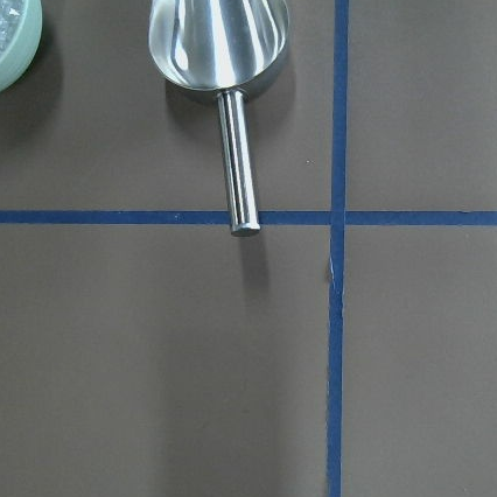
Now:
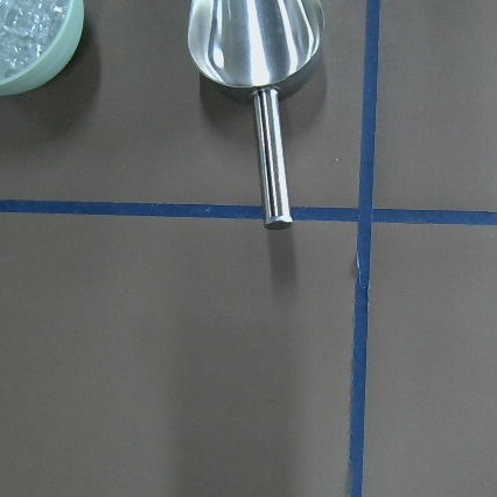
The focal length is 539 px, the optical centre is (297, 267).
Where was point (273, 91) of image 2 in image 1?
[238, 93]
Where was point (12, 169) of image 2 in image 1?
out of view
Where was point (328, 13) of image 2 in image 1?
[295, 10]
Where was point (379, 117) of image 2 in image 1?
[350, 116]
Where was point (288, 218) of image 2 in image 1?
[255, 225]
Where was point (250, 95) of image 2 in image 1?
[214, 97]
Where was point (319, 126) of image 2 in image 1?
[288, 127]
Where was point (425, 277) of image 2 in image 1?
[400, 280]
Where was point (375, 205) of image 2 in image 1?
[347, 208]
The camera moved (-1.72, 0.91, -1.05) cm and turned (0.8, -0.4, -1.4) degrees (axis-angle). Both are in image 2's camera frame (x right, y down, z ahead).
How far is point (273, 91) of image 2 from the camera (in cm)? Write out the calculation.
Match in image 1: (238, 93)
Lens distortion: small
Corrected for the turn = (238, 93) rotated by (-0.8, 0.4, 1.4) degrees = (246, 100)
Parallax in x = 246 − 273 = -27 px
Pixels from centre = 246 − 297 = -51 px
Depth = (focal length × move right − pixels from centre × move ahead) / parallax = (539 × (-1.72) − (-51) × (-1.05)) / (-27) = (-927.08 − 53.55) / (-27) = -980.63 / (-27) = 36.3 cm
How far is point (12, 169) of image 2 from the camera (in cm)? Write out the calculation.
Match in image 1: out of view, so can't triangulate
Depth by eye ≈ 42.5 cm
